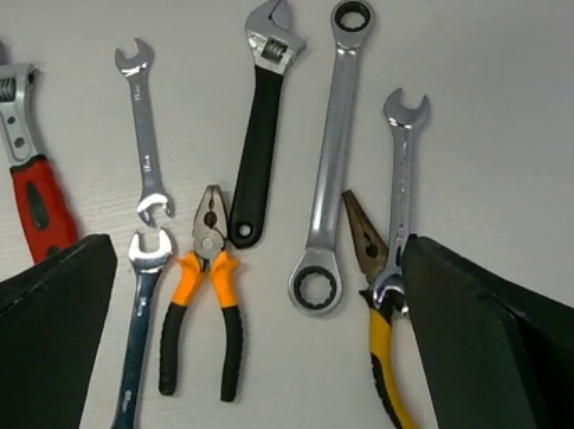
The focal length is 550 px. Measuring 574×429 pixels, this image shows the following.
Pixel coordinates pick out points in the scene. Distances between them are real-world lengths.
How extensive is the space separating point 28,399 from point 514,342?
0.083 meters

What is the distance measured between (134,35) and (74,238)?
0.165 meters

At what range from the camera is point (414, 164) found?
0.378m

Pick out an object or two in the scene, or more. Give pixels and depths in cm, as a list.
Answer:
- ratchet wrench (330, 157): 38.2 cm
- black-handled adjustable wrench (257, 138): 38.5 cm

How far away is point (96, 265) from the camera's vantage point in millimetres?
136

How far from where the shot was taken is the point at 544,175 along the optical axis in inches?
14.48

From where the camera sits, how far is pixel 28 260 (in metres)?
0.392

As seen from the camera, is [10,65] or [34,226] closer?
[34,226]

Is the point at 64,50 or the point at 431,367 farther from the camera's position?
the point at 64,50

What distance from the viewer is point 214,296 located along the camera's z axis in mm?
374

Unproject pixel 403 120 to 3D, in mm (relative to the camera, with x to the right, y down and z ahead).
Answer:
(80, -66, 381)

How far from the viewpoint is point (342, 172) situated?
0.381 m

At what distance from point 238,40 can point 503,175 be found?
21.3 centimetres

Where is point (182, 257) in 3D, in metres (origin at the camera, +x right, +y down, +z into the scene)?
(-0.072, 0.029, 0.379)

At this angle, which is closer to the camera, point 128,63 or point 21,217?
point 21,217

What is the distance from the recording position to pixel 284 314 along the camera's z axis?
14.48 inches

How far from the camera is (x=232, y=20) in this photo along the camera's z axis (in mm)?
411

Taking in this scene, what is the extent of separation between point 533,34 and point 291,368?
0.285m
